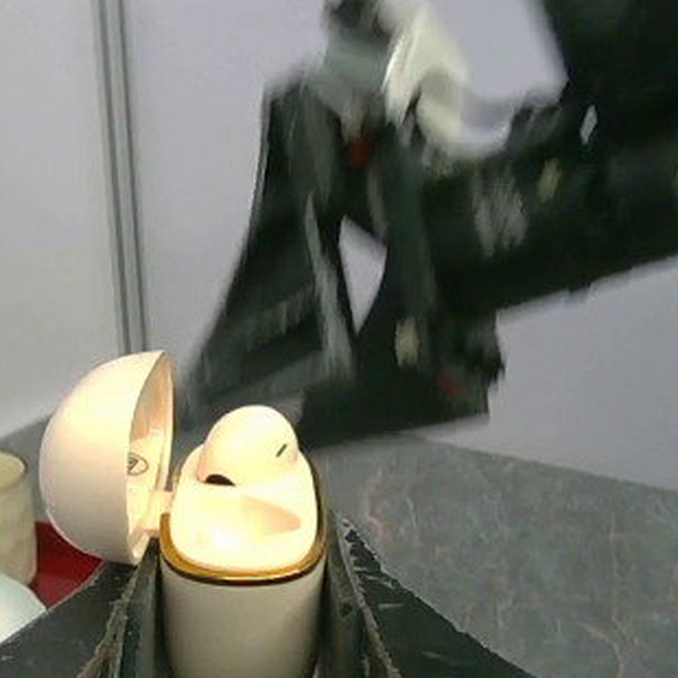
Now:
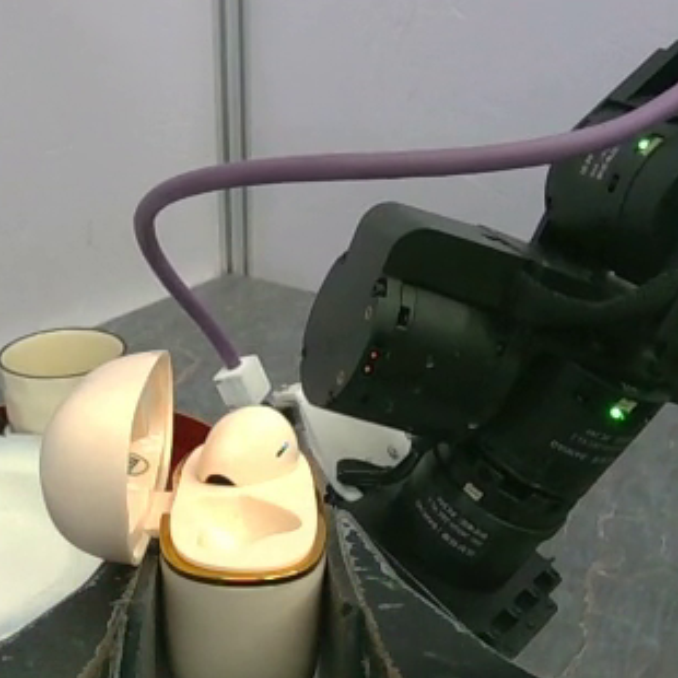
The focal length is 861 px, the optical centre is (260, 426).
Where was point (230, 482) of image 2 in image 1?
moved
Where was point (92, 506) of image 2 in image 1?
moved
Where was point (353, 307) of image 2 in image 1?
moved
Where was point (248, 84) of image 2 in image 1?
[139, 199]
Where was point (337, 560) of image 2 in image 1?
on the gripper
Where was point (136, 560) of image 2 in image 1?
on the gripper
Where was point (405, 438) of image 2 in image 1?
hidden
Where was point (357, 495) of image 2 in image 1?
hidden
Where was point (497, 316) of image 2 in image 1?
moved
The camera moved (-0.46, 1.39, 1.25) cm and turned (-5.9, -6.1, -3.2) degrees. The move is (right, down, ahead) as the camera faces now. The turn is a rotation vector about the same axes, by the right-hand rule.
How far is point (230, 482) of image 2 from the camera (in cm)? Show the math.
Match in image 1: it moved, so can't triangulate
Depth by eye ≈ 12.7 cm
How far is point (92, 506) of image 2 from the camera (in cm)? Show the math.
Match in image 1: it moved, so can't triangulate
Depth by eye ≈ 10.5 cm
